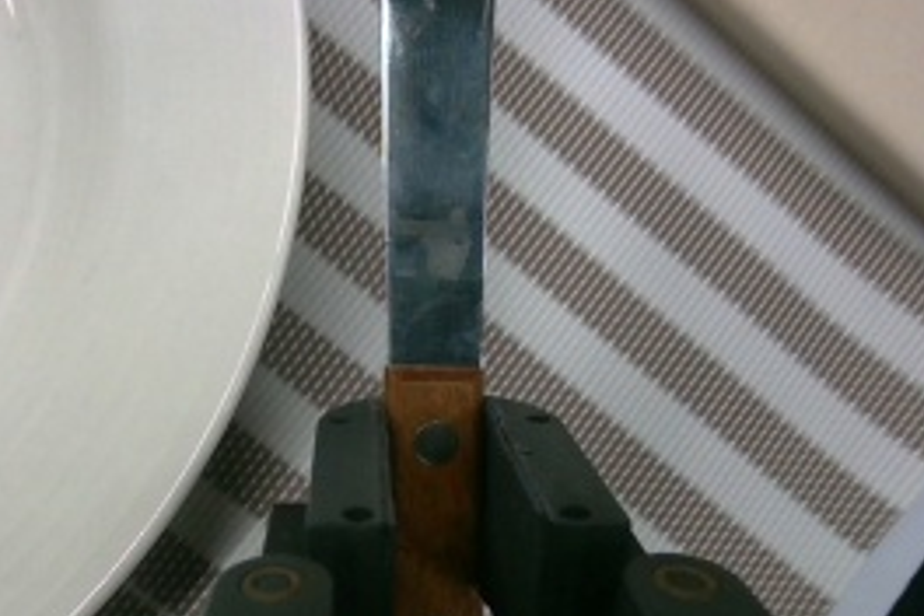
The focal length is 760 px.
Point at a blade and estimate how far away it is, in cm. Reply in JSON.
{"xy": [435, 218], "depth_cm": 9.0}
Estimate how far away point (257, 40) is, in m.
0.113
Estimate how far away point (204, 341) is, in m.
0.113
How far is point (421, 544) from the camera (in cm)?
9.2
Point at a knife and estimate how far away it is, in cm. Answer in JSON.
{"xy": [425, 407], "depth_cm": 9.2}
